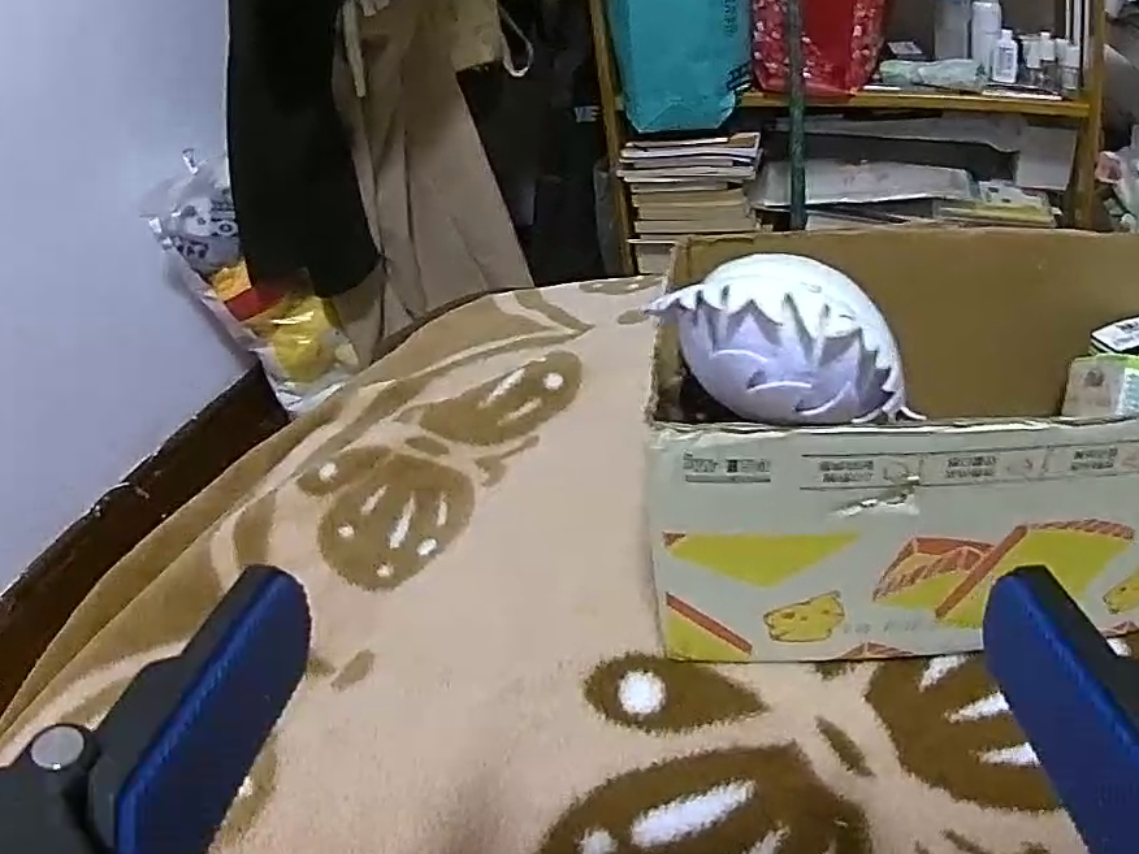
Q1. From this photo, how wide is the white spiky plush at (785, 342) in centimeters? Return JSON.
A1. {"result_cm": 5.8}

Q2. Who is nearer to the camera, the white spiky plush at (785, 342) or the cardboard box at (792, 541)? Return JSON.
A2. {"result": "white spiky plush"}

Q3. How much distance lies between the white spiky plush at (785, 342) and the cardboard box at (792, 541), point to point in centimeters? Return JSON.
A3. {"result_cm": 7.2}

